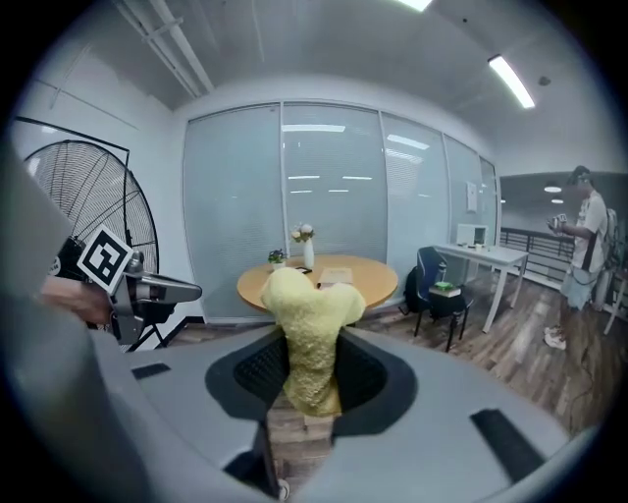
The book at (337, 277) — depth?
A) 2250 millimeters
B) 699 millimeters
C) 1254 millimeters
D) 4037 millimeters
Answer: B
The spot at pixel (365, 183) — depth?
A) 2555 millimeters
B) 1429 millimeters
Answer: B
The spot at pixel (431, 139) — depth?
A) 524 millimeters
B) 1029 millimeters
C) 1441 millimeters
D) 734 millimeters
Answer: C
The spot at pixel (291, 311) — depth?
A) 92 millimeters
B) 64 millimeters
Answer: A
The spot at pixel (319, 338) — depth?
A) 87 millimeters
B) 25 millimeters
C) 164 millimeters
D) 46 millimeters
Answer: A
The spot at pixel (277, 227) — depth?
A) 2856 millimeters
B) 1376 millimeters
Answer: B
